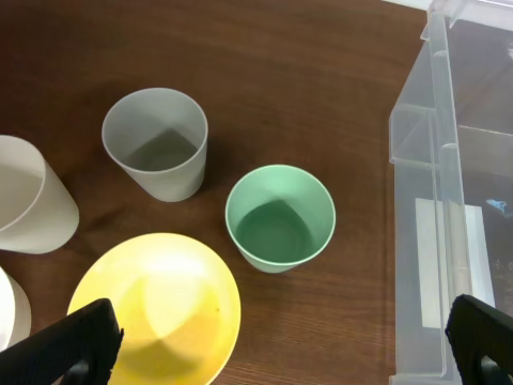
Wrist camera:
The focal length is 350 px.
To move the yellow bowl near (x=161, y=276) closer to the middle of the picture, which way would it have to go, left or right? Right.
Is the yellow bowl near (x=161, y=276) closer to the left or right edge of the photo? Left.
